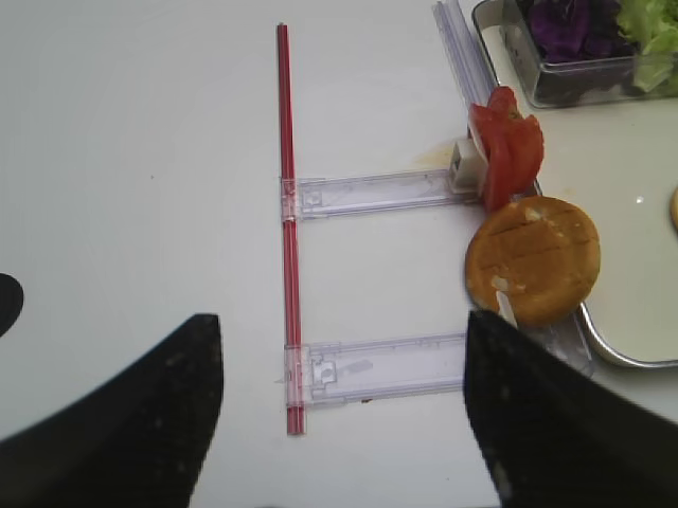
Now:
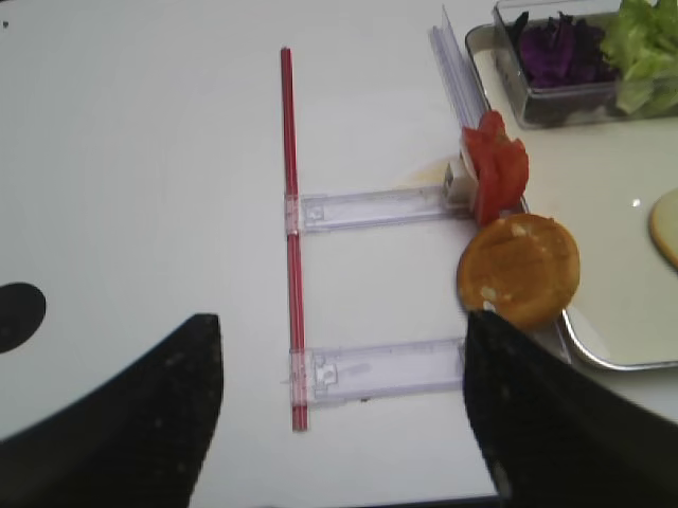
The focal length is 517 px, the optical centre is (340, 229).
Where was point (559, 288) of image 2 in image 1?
[578, 276]
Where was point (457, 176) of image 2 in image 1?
[465, 157]
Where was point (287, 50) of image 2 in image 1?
[284, 26]
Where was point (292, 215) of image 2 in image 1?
[288, 200]
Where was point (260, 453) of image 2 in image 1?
[252, 458]
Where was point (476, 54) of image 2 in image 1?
[484, 30]
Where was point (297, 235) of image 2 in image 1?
[293, 222]
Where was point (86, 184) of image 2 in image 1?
[68, 170]
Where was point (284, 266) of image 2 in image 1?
[279, 255]
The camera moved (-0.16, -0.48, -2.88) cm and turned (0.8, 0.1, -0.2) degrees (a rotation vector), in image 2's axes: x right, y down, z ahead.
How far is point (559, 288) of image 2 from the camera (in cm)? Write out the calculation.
In image 1: (578, 276)
Lens distortion: small
Without the rotation = (578, 276) rotated by (-0.8, -0.1, 0.2) degrees = (577, 284)
Parallax in x = 577 − 559 = 18 px
Pixels from centre = 577 − 340 = 237 px
Depth = (focal length × move right − pixels from centre × move ahead) / parallax = (517 × (-0.16) − 237 × (-2.88)) / 18 = (-82.72 − (-682.56)) / 18 = 599.84 / 18 = 33.3 cm
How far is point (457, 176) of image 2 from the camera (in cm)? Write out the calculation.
In image 1: (465, 157)
Lens distortion: small
Without the rotation = (465, 157) rotated by (-0.8, -0.1, 0.2) degrees = (464, 165)
Parallax in y = 165 − 176 = -11 px
Pixels from centre = 165 − 229 = -64 px
Depth = (focal length × move down − pixels from centre × move ahead) / parallax = (517 × (-0.48) − (-64) × (-2.88)) / (-11) = (-248.16 − 184.32) / (-11) = -432.48 / (-11) = 39.3 cm
